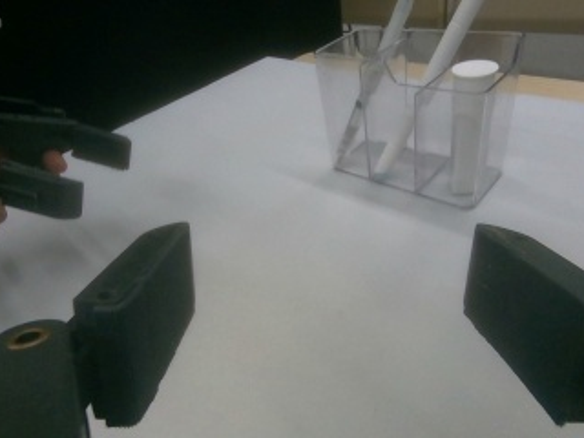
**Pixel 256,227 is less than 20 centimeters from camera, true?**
No.

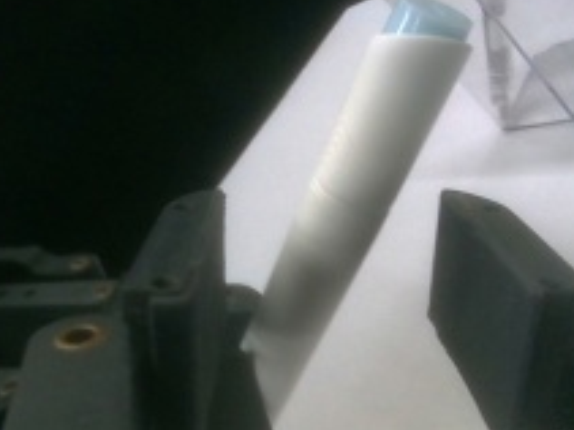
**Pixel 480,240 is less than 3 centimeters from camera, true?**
No.

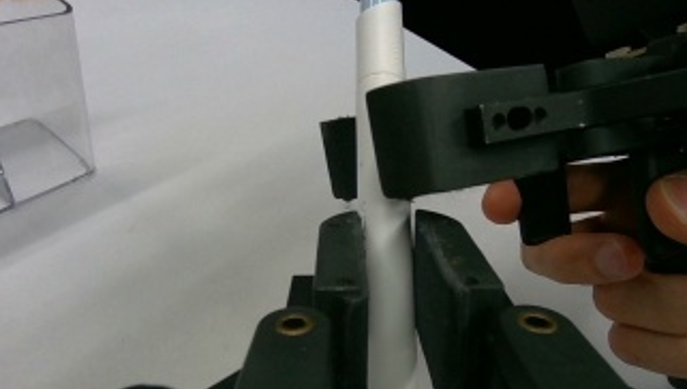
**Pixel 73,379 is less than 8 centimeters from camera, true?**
No.

